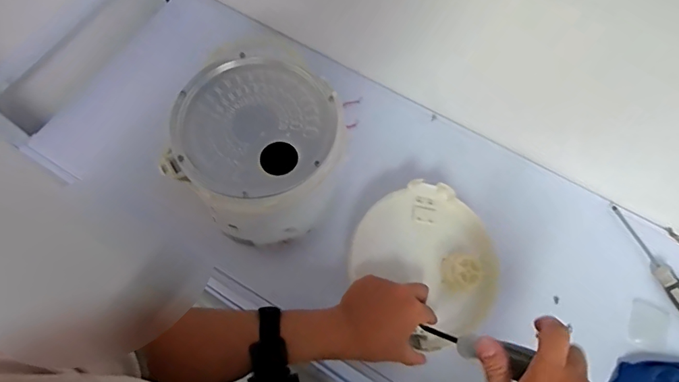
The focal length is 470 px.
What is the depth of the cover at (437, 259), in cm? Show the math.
Edge pixels: (359, 222), (494, 299)
Actual span ≈ 20.9 cm
Span in pixels = √((494 − 359)² + (299 − 222)²) = 155 px
Distance = focal length × actual span ÷ span in pixels = 470 × 20.9 ÷ 155 = 63.4 cm
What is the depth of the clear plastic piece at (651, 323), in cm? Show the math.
Edge pixels: (643, 299), (643, 343)
Actual span ≈ 5.9 cm
Span in pixels = 343 − 299 = 44 px
Distance = focal length × actual span ÷ span in pixels = 470 × 5.9 ÷ 44 = 63.0 cm
